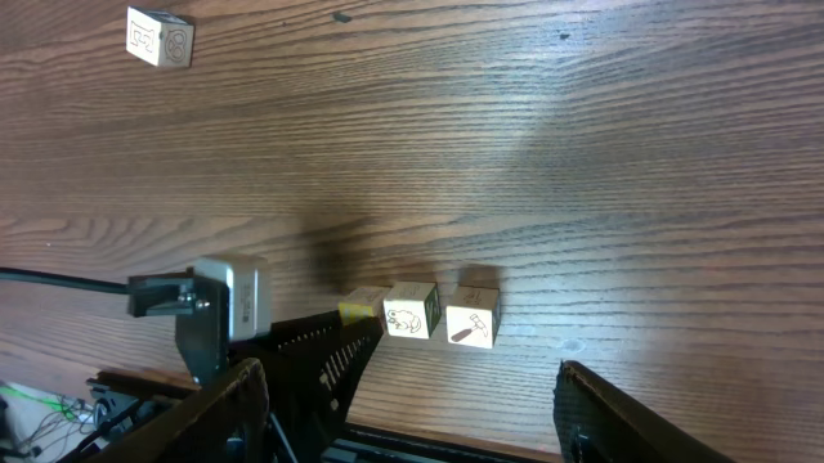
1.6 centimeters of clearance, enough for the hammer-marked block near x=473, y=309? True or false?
false
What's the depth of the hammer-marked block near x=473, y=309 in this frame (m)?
roughly 0.267 meters
